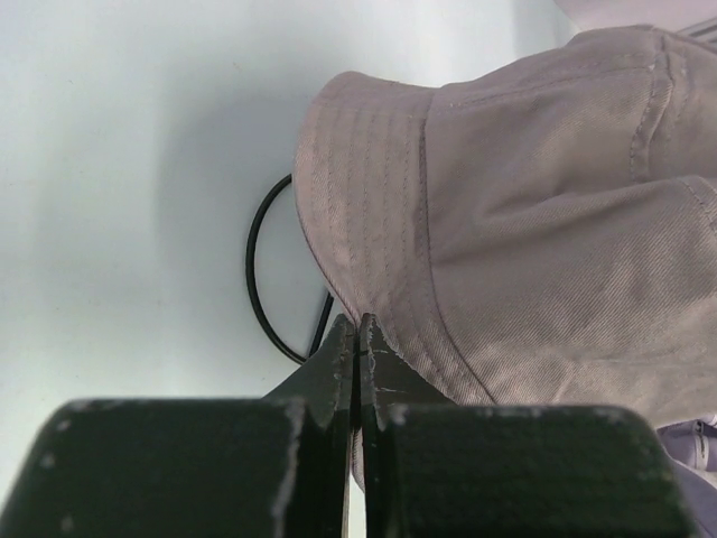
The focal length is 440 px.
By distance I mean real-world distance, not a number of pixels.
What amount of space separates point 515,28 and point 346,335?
1.784ft

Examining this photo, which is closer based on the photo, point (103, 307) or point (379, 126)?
point (379, 126)

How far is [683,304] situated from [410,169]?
9.7cm

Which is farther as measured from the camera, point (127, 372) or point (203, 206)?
point (203, 206)

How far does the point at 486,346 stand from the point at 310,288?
0.166 metres

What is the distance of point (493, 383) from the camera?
0.486ft

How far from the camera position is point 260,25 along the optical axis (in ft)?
0.910

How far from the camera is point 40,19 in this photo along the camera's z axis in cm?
19.8

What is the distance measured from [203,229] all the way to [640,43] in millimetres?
213

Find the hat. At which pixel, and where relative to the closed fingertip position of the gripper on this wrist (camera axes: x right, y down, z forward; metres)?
[527,224], offset (0.055, -0.031, -0.010)

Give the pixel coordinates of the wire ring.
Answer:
(252, 280)

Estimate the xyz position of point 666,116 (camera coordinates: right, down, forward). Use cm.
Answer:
(9.5, -4.6, 13.4)

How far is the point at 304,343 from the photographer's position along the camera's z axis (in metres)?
0.285

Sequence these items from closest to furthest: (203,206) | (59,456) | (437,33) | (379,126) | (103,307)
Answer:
(59,456)
(379,126)
(103,307)
(203,206)
(437,33)

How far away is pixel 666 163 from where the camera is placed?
13.6cm

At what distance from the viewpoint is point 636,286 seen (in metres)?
0.123

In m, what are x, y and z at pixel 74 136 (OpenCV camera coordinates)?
(-0.134, -0.060, 0.204)

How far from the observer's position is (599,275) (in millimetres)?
126

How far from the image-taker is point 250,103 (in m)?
0.269
